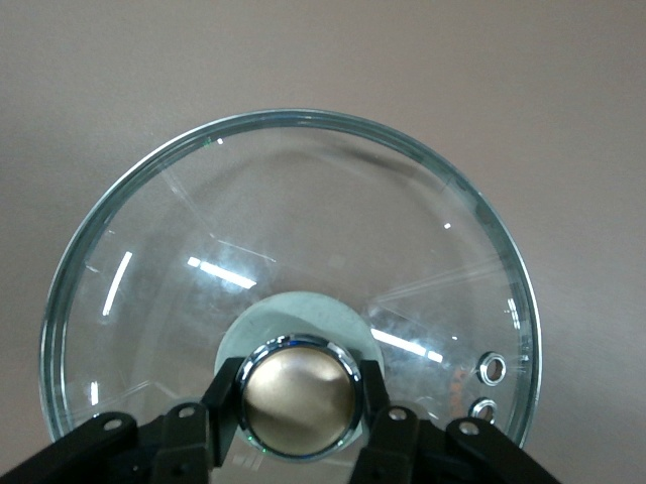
Input: what depth is the lid at pixel column 302, row 221 at
Output: 21.5 cm
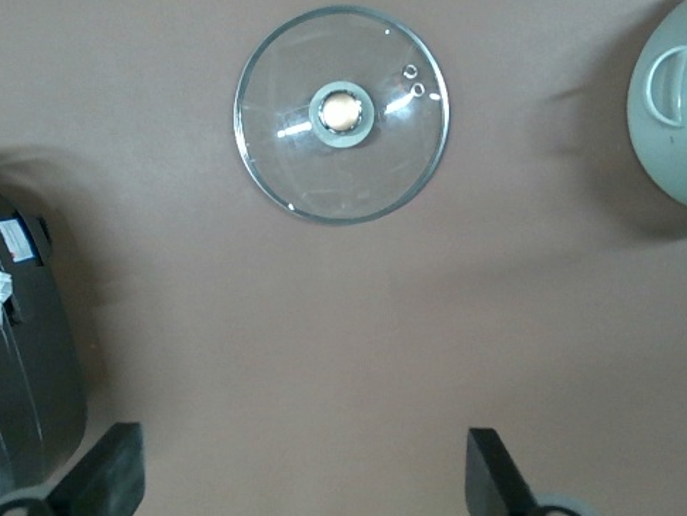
Input: what depth is the pot at pixel column 679, row 116 at
Output: 49.8 cm
